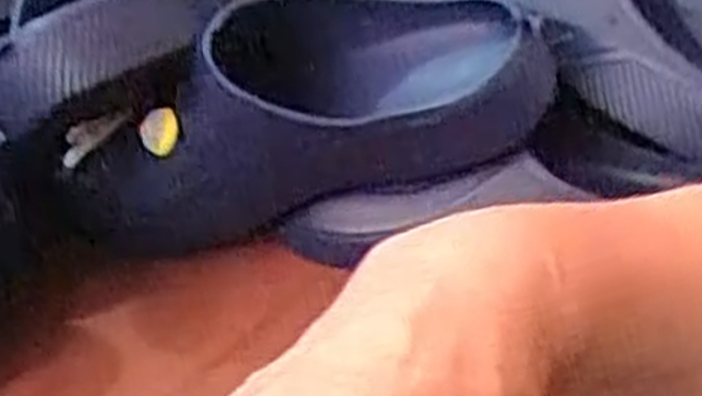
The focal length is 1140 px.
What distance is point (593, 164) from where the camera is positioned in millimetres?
612

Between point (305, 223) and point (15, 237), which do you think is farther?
point (305, 223)

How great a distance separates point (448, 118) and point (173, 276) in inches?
7.03

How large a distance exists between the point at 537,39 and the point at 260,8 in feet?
0.469

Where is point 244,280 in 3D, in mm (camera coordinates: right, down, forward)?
(-57, 44, 608)

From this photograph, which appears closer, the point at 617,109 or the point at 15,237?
the point at 15,237

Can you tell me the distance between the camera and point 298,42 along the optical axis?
0.579m

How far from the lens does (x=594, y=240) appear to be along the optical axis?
269mm

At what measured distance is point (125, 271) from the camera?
24.10 inches

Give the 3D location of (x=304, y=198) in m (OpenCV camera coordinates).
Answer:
(-0.025, 0.000, 0.606)

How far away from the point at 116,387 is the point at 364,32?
22.2 centimetres

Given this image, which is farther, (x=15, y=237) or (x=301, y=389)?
(x=15, y=237)

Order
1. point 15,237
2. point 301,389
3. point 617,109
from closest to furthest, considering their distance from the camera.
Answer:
point 301,389
point 15,237
point 617,109

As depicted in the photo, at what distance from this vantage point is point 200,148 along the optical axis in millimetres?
583

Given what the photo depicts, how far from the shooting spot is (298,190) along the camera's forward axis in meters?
0.602

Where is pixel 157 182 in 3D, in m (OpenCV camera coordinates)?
(-0.105, -0.008, 0.615)

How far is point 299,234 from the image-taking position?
2.053 feet

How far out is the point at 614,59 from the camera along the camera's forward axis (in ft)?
1.960

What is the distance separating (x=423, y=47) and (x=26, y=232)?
0.220 m

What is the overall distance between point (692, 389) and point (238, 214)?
0.360 meters

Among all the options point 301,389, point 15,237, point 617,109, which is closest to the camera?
point 301,389

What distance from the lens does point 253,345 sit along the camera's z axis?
54.4cm

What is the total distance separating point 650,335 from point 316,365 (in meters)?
0.094
